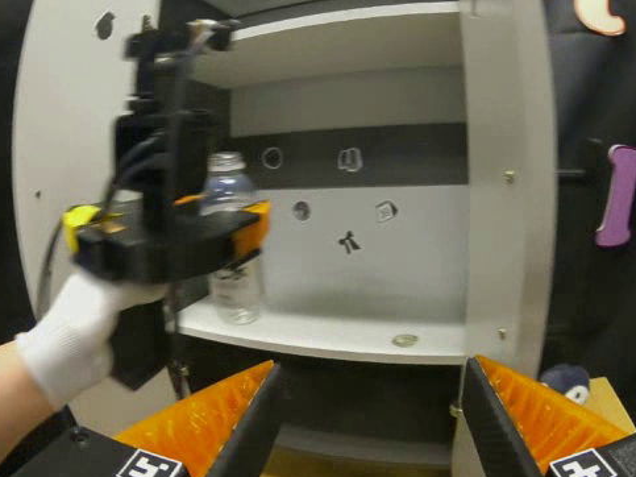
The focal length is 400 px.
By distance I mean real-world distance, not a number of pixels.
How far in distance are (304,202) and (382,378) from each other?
16.42 inches

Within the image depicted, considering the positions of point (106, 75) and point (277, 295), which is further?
point (277, 295)

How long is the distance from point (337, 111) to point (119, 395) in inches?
24.94

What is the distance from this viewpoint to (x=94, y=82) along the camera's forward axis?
422 millimetres

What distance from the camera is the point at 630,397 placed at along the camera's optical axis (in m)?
0.81

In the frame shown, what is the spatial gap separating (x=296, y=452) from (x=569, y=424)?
0.59 metres

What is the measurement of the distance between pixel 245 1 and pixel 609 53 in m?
0.84

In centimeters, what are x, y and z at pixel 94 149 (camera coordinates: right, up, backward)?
(-30.3, 13.0, -45.2)

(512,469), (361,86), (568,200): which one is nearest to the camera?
(512,469)

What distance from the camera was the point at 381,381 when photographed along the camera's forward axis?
73.3cm

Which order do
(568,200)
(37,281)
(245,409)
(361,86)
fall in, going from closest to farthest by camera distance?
(245,409) < (37,281) < (361,86) < (568,200)

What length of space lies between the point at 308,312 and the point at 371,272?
0.471 ft

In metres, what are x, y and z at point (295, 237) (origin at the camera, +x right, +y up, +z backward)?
(-0.042, 0.001, -0.741)

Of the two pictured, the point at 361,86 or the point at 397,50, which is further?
the point at 361,86

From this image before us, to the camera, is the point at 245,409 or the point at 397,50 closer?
the point at 245,409

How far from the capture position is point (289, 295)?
73.7 centimetres

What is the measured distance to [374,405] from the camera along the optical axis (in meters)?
0.66

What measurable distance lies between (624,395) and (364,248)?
98.2 centimetres

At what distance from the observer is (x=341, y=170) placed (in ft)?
2.24

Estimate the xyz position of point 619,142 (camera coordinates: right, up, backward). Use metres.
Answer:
(0.706, 0.258, -0.710)

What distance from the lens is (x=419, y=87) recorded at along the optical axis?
598 millimetres

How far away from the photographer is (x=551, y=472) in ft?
0.21

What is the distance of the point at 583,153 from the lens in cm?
75.2
